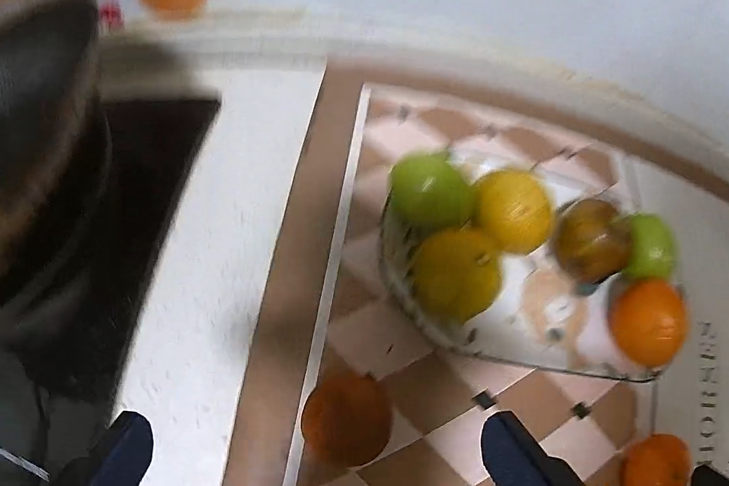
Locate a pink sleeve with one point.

I can't answer that: there isn't a pink sleeve in the photo.

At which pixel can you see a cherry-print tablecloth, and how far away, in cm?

I can't answer that: there isn't a cherry-print tablecloth in the photo.

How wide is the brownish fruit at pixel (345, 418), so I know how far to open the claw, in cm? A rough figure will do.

5 centimetres

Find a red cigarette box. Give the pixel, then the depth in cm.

No red cigarette box in view, so I can't say.

